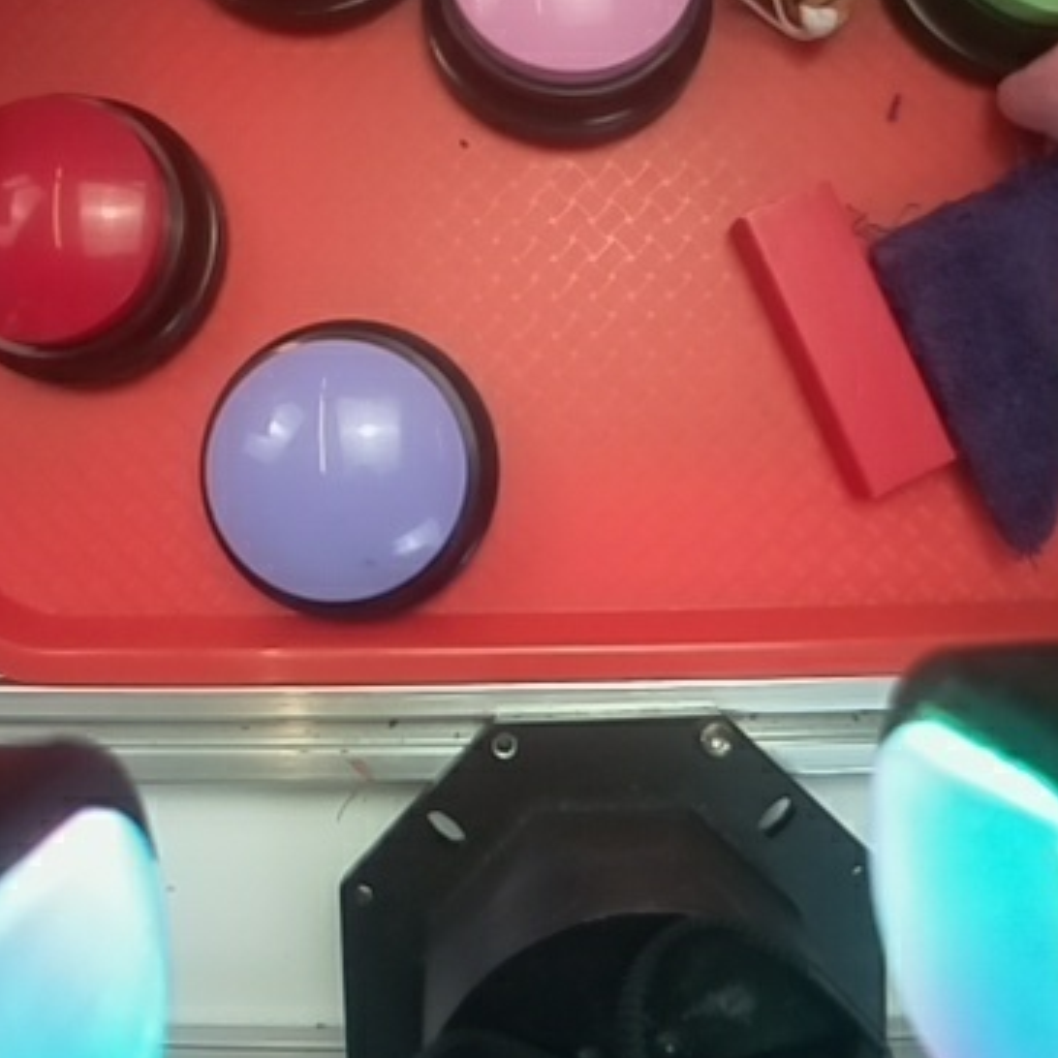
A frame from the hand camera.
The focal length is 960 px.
End to end, the red block spans about 88 mm.
Side to side, the width of the red block is about 32 mm.
In this image, the depth of the red button is roughly 255 mm.
The vector from the red block located at (844, 338) to the red button located at (71, 231) has a length of 217 mm.
